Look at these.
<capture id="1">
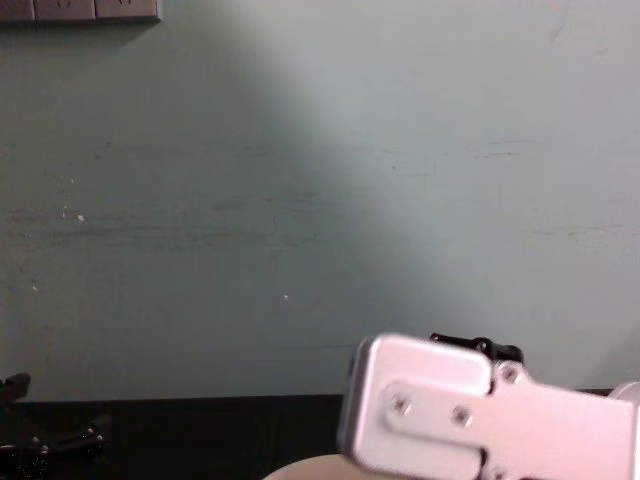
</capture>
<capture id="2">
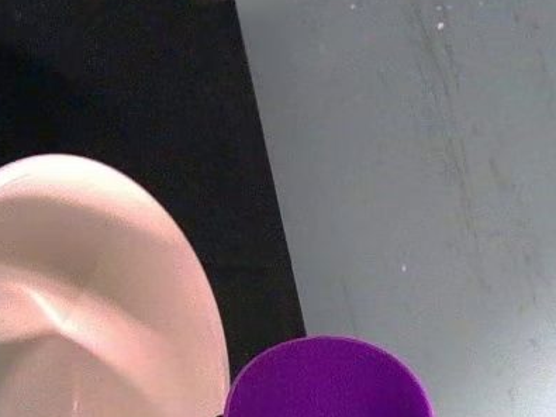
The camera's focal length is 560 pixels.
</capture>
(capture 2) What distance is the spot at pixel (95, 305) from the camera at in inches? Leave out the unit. 9.5
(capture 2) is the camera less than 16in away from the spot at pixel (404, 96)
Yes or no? no
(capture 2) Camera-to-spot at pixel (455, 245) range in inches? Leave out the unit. 29.3
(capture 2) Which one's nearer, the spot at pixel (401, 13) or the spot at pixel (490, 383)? spot at pixel (490, 383)
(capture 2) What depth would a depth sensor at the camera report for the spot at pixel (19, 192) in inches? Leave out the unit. 7.0
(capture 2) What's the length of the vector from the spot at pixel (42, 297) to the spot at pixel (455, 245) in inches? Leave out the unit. 24.1
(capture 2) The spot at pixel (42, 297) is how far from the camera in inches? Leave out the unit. 9.2
